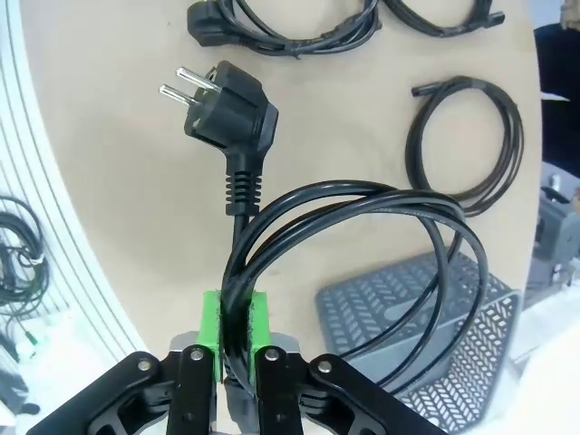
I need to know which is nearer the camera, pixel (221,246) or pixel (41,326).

Pixel (221,246)

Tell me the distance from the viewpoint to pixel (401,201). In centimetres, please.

14.0cm

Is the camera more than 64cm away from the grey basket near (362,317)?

Nope

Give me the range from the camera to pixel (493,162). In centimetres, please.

36.4cm

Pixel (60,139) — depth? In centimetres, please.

27.0cm

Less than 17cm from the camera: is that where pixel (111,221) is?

Nope

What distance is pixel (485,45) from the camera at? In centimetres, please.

30.2cm

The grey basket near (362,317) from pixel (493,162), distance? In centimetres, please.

25.9cm

